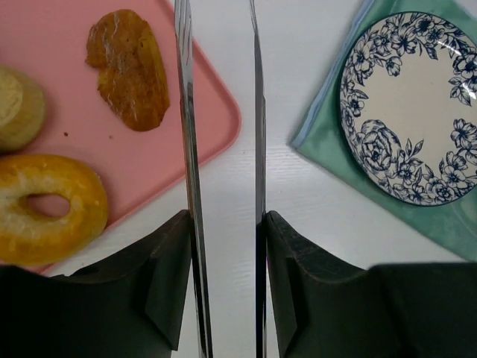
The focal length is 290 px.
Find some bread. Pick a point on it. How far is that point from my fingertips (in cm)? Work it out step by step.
Where the fingertips would meet: pixel (229, 215), depth ≈ 14.9 cm
Bread: pixel (130, 67), depth ≈ 24.1 cm
Ahead = object depth - fingertip depth = 24.1 - 14.9 = 9.2 cm
Right of the fingertips ≈ -8.5 cm
Down from the fingertips ≈ -11.2 cm
Total distance = sqrt(ahead^2 + right^2 + down^2) = sqrt(9.2^2 + (-8.5)^2 + (-11.2)^2) = 16.8 cm
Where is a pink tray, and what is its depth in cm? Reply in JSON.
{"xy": [74, 112], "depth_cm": 25.2}
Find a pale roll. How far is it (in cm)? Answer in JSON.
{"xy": [15, 108], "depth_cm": 20.8}
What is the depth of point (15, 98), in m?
0.208
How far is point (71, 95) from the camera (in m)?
0.252
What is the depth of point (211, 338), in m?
0.275
